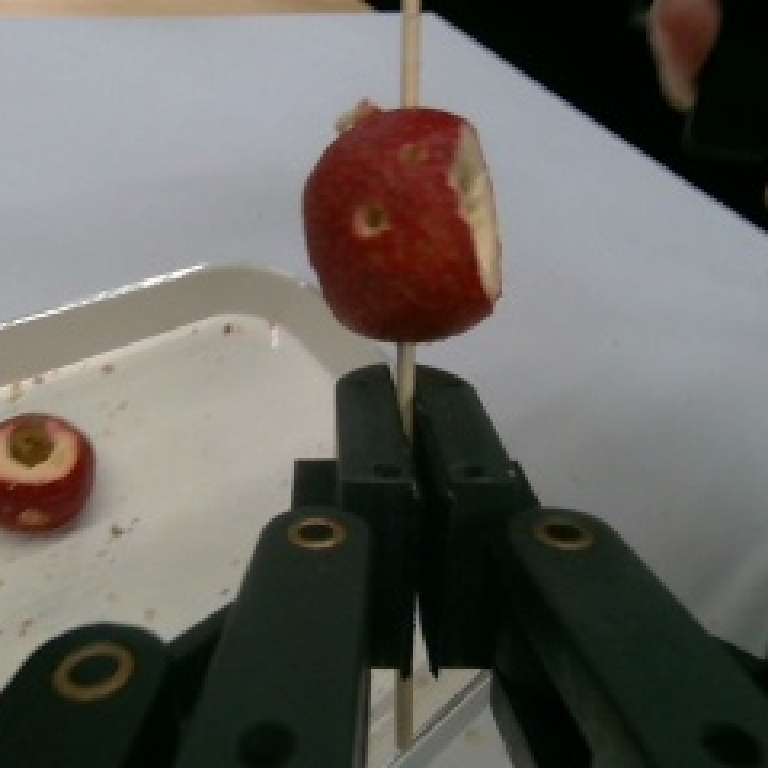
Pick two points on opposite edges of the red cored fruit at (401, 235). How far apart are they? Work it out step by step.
Physical size: about 2.5 cm
Endpoints: (401, 107), (401, 340)
Apparent size = 340 - 107 = 233 px
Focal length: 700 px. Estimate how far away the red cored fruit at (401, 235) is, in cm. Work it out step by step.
Depth = focal length * physical size / apparent size = 700 * 2.5 / 233 = 7.5 cm
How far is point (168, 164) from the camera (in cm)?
30.6
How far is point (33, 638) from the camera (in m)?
0.154
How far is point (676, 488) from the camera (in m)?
0.246
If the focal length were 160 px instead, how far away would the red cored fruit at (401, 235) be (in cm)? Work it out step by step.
Depth = focal length * physical size / apparent size = 160 * 2.5 / 233 = 1.7 cm
